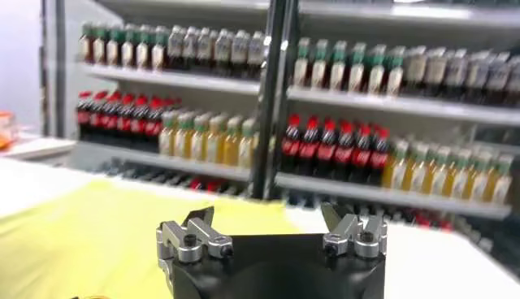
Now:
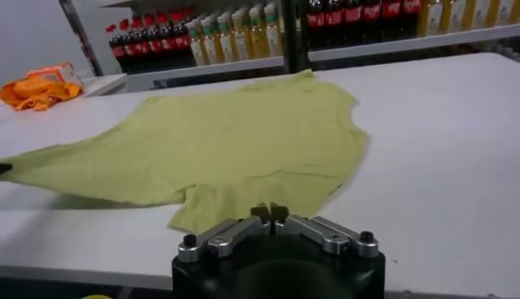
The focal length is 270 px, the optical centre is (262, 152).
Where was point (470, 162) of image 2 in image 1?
out of view
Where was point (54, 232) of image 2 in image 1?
out of view
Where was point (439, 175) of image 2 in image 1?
out of view
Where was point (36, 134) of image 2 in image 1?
out of view
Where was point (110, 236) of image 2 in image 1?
out of view
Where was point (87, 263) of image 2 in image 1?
out of view
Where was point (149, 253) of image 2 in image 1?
out of view
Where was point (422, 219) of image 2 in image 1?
out of view
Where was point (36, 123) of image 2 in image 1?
out of view
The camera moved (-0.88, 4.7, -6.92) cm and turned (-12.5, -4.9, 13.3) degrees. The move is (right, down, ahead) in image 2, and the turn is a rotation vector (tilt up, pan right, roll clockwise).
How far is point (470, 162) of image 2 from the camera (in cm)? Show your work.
Same point in image 1: out of view, so can't triangulate
Depth by eye ≈ 33.1 cm
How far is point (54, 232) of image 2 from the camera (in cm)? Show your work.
Same point in image 1: out of view, so can't triangulate
Depth by eye ≈ 34.5 cm
